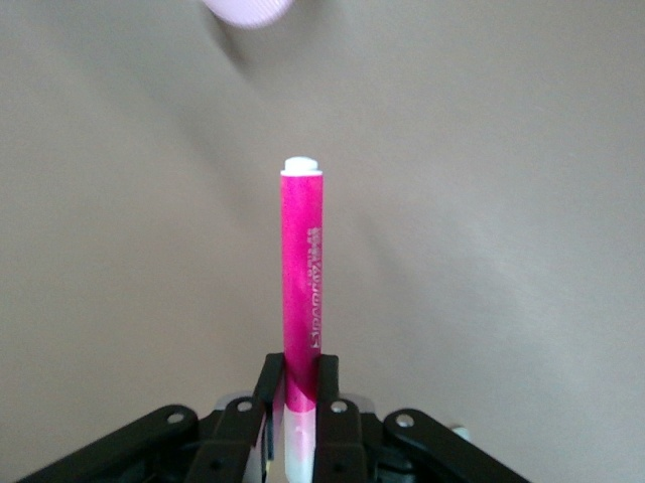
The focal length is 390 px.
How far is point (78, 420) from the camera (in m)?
0.430
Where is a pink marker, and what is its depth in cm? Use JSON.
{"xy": [300, 176], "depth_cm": 12.6}
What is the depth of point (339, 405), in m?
0.119
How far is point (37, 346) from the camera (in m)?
0.402
